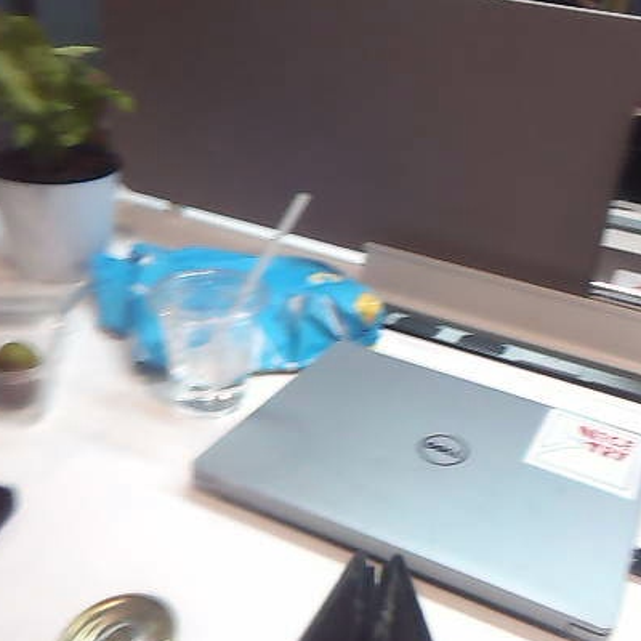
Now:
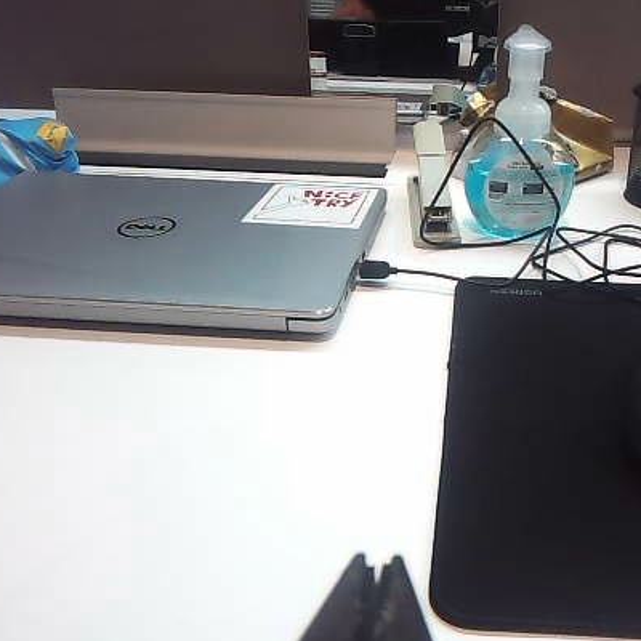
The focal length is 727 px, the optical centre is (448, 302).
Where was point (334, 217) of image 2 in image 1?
[610, 475]
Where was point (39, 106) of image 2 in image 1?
[347, 246]
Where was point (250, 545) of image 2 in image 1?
out of view
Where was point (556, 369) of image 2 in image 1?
out of view
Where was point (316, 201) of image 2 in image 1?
[592, 444]
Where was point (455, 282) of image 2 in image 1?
out of view
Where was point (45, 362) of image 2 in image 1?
hidden
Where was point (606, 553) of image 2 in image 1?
out of view
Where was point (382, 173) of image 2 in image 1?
out of view
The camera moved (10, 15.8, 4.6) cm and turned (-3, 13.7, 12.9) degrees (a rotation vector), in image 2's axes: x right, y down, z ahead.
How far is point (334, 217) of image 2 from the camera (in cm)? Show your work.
Same point in image 1: (610, 475)
Lens distortion: small
With the camera's turn undone = (610, 475) rotated by (3, -13.7, -12.9) degrees = (463, 411)
Parallax in y = 411 - 217 = 194 px
Pixels from centre = 411 - 302 = 109 px
Depth = (focal length * move down - pixels from centre * move ahead) / parallax = (727 * 15.8 - 109 * 4.6) / 194 = (11486.6 - 501.4) / 194 = 10985.2 / 194 = 56.6 cm
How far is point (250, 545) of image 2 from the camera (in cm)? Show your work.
Same point in image 1: out of view, so can't triangulate
Depth by eye: about 30.2 cm
